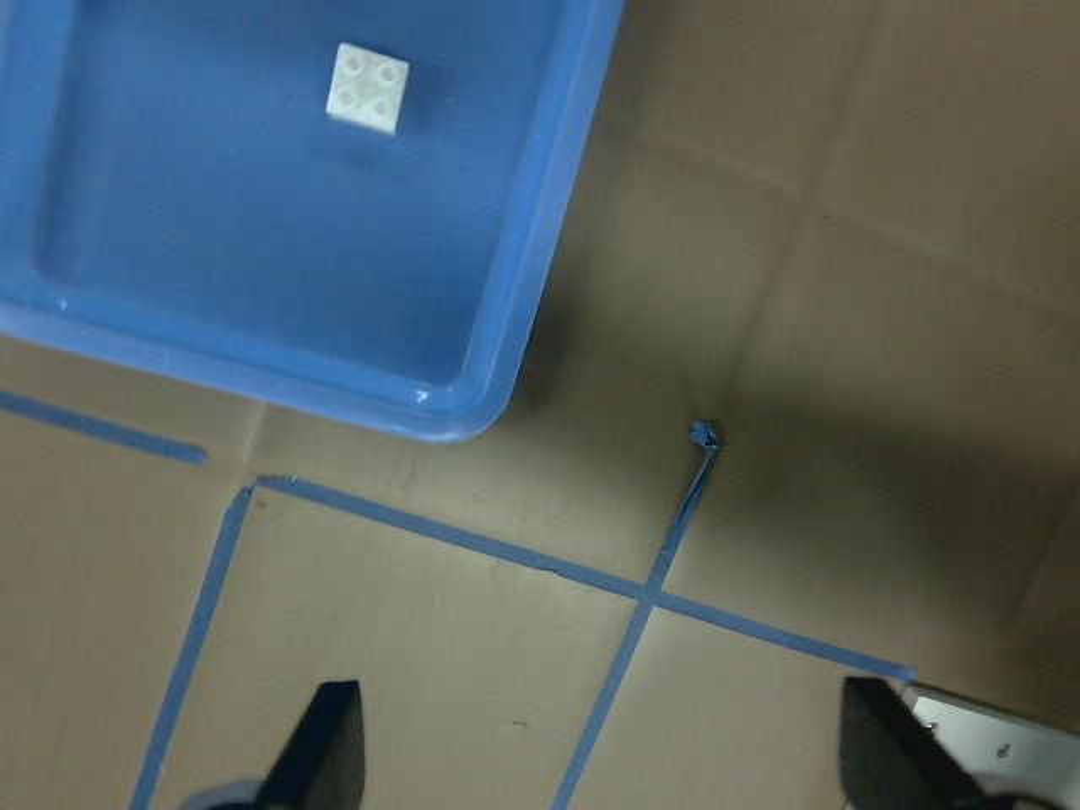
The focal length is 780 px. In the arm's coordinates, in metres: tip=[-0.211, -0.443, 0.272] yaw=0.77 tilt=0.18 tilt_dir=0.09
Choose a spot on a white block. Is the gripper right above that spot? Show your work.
White block: pixel (368, 80)
Spot straight below the gripper: (501, 416)
Error right in the picture ≈ -0.059 m
Error up in the picture ≈ 0.165 m
Picture right, in the arm's axes = (cos(yaw), sin(yaw)) = (cos(0.77), sin(0.77)) = (0.718, 0.696)
Picture up, in the arm's axes = (-sin(yaw), cos(yaw)) = (-0.696, 0.718)
Move = error right * picture right + error up * picture up = -0.059 * (0.718, 0.696) + 0.165 * (-0.696, 0.718) = (-0.157, 0.077) m
Goal = tip + move = (-0.211, -0.443) + (-0.157, 0.077) = (-0.368, -0.366) m
Distance to move = sqrt((-0.157)^2 + 0.077^2) = 0.175 m
Lined up (within 0.02 m)? 0.175 >= 0.02, so no
